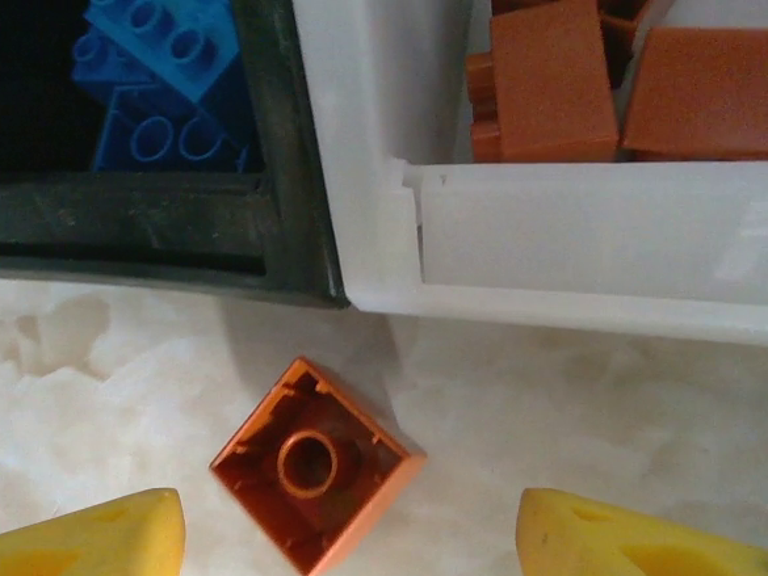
The side offset from the fingertips to the loose orange brick located at x=315, y=465 works out to 0.8 centimeters to the left.
